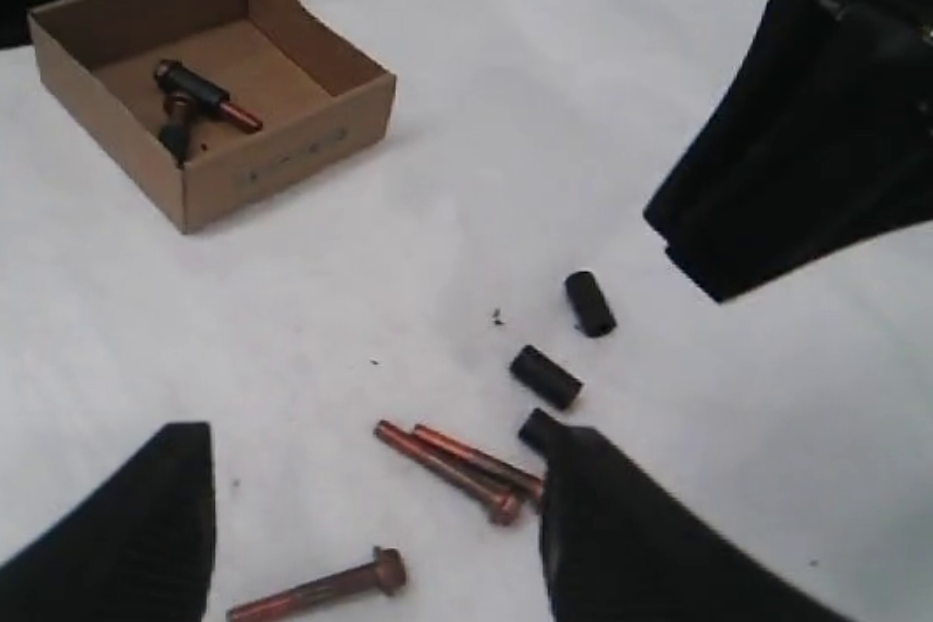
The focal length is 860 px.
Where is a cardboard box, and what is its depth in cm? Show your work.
Pixel: (277, 169)
Edge pixels: (89, 134), (318, 19)
Size in pixels = sqrt((318 - 89)^2 + (134 - 19)^2) = 256 px
True size ≈ 15.6 cm
Depth = focal length * true size / size in pixels = 860 * 15.6 / 256 = 52.4 cm
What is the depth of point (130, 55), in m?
0.542
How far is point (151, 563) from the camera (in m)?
0.090
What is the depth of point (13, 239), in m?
0.442
